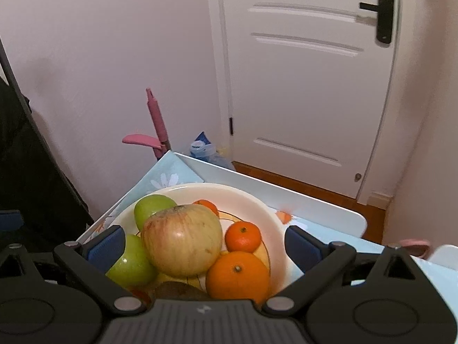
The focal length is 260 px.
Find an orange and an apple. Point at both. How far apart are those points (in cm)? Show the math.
Orange: pixel (237, 275), depth ≈ 20.4 cm
Apple: pixel (150, 204), depth ≈ 27.0 cm
Offset in the image plane ≈ 9.9 cm
Depth offset = 27.0 − 20.4 = 6.6 cm
Total distance = √(offset in the image plane² + depth offset²) = √(9.9² + 6.6²) = 11.9 cm
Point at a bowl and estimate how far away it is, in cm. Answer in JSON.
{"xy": [235, 204], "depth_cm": 29.9}
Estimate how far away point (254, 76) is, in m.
1.158
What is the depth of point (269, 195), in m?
0.304
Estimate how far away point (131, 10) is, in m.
0.721
